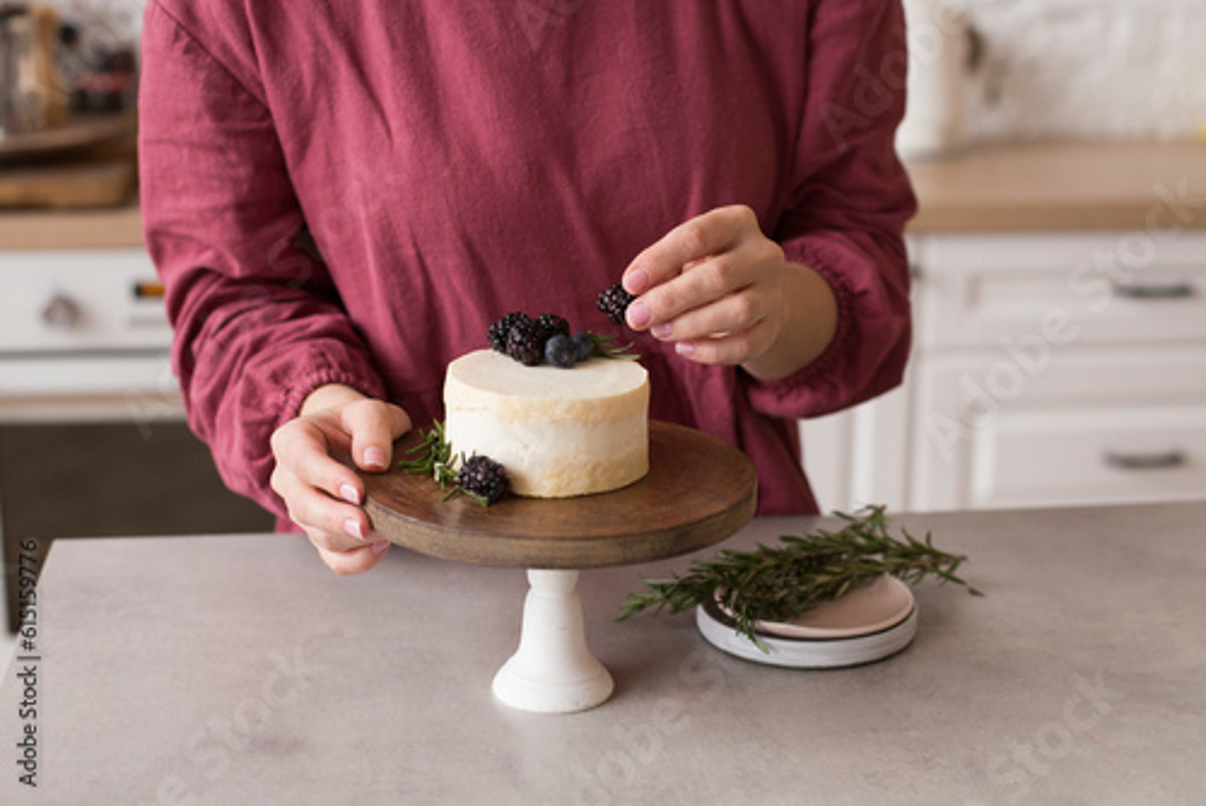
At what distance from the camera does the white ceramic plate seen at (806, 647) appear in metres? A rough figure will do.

1.4 metres

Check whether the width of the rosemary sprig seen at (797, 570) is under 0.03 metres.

No

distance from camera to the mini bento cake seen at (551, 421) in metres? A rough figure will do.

1.4 metres

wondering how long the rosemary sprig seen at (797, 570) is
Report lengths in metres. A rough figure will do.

0.2 metres

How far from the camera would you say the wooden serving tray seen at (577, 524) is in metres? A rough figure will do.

1.3 metres

